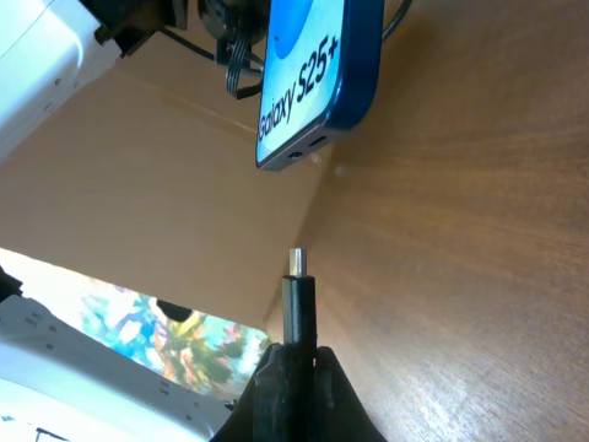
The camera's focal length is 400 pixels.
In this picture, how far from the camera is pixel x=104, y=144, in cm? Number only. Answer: 77
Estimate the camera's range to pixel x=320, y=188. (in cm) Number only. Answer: 86
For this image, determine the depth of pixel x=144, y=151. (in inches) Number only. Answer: 31
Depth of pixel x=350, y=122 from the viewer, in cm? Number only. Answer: 8
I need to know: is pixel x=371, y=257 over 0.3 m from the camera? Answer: Yes.
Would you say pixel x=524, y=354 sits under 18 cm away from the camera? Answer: No.
